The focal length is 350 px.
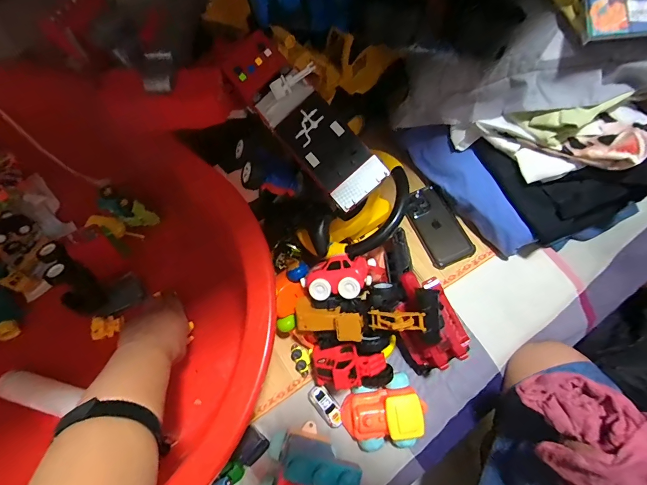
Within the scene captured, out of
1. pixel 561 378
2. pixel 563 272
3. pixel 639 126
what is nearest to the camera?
pixel 561 378

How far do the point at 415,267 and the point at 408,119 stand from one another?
9.96 inches

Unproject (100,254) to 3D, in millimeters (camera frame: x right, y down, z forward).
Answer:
(-378, 21, 597)

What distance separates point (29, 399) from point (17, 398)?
0.047 feet

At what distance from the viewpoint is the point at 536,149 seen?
50.6cm

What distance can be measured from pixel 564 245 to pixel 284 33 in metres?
0.558

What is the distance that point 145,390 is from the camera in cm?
35.2

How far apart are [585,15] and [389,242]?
0.371m

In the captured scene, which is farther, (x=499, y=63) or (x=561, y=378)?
(x=499, y=63)

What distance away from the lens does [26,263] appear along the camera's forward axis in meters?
0.591

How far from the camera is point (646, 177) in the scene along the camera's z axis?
19.82 inches

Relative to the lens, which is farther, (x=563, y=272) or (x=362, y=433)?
(x=563, y=272)

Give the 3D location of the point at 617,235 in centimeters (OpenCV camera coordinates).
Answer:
(49.6, -1.2, 59.3)

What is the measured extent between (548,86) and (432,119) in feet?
0.533

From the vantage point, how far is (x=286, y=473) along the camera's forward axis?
15.63 inches

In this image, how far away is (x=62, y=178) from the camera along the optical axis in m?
0.691

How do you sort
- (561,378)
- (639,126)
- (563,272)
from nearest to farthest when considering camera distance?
(561,378)
(639,126)
(563,272)

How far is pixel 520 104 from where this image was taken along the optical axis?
49.9 centimetres

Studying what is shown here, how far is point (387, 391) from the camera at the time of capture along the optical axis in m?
0.511

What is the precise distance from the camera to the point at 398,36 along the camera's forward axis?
0.530m

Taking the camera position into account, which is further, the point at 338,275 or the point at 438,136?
the point at 438,136

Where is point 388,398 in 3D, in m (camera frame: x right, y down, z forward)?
(0.090, 0.216, 0.487)

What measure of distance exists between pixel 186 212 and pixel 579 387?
64.1 cm
